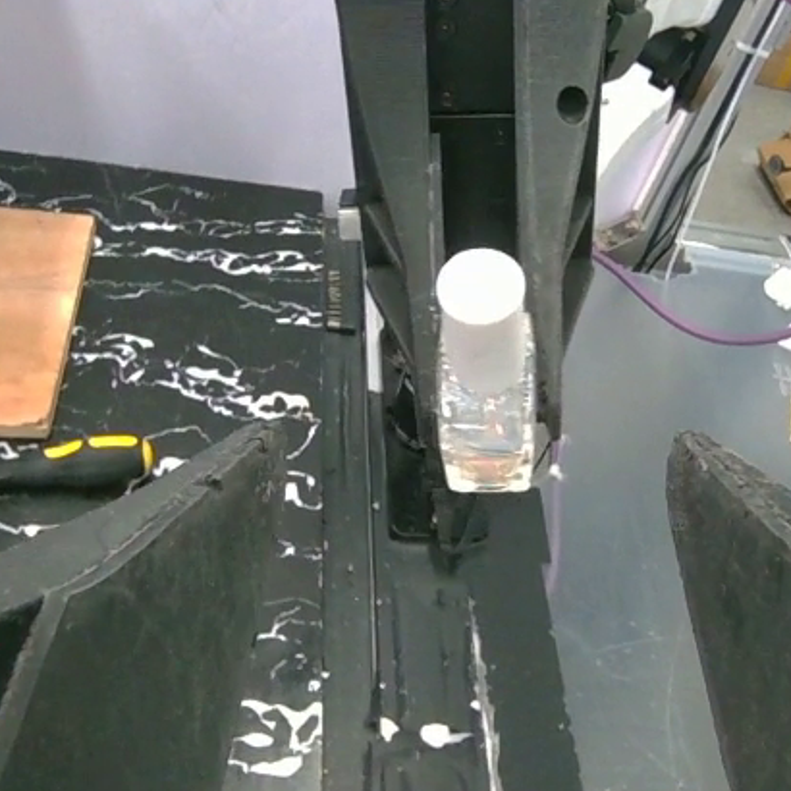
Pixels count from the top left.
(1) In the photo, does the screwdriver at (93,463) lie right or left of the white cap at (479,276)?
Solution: Left.
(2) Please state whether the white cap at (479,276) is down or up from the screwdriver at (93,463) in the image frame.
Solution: Up.
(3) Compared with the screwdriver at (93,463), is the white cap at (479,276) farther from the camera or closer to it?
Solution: Closer.
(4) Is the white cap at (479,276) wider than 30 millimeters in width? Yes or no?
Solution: No.
